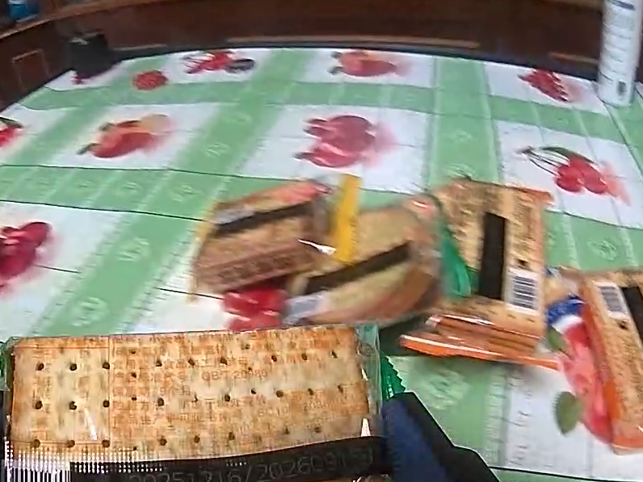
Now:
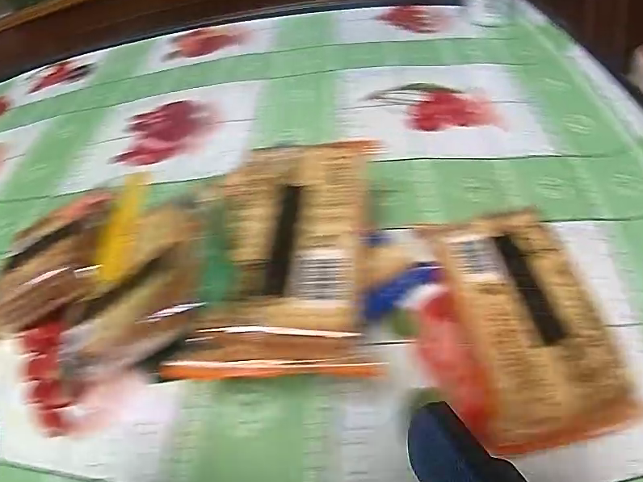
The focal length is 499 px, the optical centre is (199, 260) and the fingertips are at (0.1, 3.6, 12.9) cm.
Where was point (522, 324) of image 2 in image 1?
[642, 355]
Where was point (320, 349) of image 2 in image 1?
[520, 346]
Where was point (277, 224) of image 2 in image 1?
[483, 244]
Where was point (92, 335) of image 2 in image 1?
[322, 305]
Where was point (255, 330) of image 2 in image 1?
[482, 323]
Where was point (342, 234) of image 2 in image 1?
[533, 262]
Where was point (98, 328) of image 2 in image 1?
[328, 300]
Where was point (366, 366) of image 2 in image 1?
[546, 366]
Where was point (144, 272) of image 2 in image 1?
[381, 260]
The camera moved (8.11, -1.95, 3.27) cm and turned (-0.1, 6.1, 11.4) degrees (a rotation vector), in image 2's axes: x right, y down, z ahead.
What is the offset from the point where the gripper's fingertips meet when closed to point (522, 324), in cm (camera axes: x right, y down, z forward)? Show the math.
Same point in image 1: (642, 355)
Lens distortion: too large to triangulate
Estimated depth: about 15.4 cm
Right of the camera: about 11.8 cm
Down from the camera: about 2.4 cm
From the fingertips = (right, down, depth) - fingertips = (11.8, 2.4, 15.4) - (0.1, 3.6, 12.9) = (11.7, -1.2, 2.5) cm
Between the fingers? no
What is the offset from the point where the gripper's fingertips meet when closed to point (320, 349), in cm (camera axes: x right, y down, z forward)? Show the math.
Same point in image 1: (520, 346)
Lens distortion: too large to triangulate
Estimated depth: about 15.4 cm
Right of the camera: about 3.9 cm
Down from the camera: about 2.9 cm
From the fingertips = (right, down, depth) - fingertips = (3.9, 2.9, 15.4) - (0.1, 3.6, 12.9) = (3.8, -0.7, 2.5) cm
Between the fingers? no
